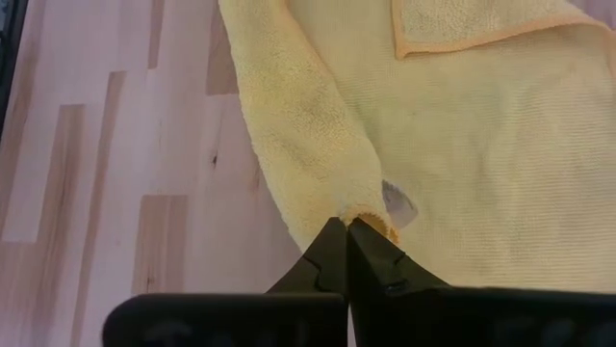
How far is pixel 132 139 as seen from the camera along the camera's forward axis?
0.774ft

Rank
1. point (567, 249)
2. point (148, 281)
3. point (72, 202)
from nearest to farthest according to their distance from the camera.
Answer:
point (567, 249) → point (148, 281) → point (72, 202)

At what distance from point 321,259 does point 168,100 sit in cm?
21.1

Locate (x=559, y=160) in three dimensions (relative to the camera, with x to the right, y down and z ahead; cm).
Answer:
(14.5, -0.9, 17.9)

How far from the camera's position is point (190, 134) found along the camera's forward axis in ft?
0.745

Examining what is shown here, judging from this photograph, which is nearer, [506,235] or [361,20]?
[506,235]

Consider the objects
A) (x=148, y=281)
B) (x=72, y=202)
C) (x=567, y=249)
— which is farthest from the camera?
(x=72, y=202)

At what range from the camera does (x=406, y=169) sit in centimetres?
19.4

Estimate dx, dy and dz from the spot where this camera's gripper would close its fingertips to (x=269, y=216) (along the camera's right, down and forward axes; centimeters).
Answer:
(-3.6, 0.8, 9.6)

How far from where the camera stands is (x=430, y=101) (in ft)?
0.652

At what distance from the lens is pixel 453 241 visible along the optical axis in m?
0.182

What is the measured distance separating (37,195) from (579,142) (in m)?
0.377

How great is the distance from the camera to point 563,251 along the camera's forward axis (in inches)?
6.72

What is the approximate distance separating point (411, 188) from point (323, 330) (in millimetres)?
167

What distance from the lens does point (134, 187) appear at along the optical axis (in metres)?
0.228

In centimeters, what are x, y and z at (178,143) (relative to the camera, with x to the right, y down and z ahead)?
(-9.5, -2.4, 22.8)

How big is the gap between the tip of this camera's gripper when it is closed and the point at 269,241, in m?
0.103

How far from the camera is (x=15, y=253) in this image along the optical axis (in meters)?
0.237

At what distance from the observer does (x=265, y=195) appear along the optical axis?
0.208 m

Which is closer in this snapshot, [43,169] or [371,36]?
[371,36]

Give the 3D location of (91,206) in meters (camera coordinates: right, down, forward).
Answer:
(-0.162, 0.023, 0.232)

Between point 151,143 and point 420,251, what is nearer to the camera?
point 420,251

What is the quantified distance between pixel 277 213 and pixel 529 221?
0.488 feet

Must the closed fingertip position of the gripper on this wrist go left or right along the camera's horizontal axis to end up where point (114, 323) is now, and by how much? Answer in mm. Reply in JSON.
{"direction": "left", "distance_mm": 33}

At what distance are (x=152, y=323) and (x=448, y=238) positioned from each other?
0.179 m

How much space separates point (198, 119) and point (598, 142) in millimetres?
252

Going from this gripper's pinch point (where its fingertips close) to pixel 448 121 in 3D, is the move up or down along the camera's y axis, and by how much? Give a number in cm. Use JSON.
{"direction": "up", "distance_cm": 5.2}
